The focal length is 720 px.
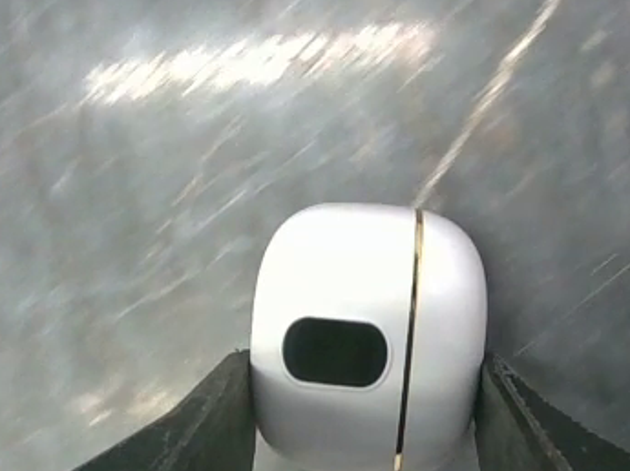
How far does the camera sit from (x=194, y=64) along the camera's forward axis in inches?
6.24

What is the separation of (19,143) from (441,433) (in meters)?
0.11

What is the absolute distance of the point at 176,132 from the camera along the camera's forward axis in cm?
16.1

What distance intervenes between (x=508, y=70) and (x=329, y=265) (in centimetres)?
5.5

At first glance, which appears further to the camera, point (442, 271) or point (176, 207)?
point (176, 207)

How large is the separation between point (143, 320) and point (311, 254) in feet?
0.17

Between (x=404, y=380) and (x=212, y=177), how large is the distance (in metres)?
0.06

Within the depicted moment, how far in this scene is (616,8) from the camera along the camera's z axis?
0.454 ft

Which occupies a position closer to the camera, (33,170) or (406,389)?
(406,389)

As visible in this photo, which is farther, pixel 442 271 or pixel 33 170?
pixel 33 170

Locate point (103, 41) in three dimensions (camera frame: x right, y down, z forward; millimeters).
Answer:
(-46, -42, 163)

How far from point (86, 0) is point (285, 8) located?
0.04 m

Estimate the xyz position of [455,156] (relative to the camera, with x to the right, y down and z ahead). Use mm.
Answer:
(29, -16, 147)

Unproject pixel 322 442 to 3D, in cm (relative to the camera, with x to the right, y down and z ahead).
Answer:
(0.2, 4.0, 13.5)

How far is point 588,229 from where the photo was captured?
14.2cm

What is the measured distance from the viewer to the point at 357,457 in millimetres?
135

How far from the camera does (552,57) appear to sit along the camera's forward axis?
0.14 metres

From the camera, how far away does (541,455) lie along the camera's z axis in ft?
0.29

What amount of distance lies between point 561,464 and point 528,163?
0.07 m

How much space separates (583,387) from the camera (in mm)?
144

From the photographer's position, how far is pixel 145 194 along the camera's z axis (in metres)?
0.16
